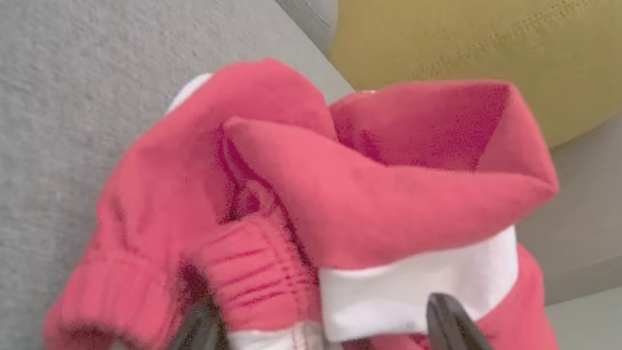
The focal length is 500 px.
How far is the spot at pixel x=137, y=97 from where the picture was taken in mm? Just the number.
Answer: 181
Estimate the distance between the camera and the spot at pixel x=619, y=315. (in mm) Just the number.
Answer: 797
How far from the camera would you say the spot at pixel x=23, y=118 is in mm? Just the number.
Answer: 131
Depth estimate for the spot at pixel x=69, y=142, please. (in mm) Just the number.
Answer: 141
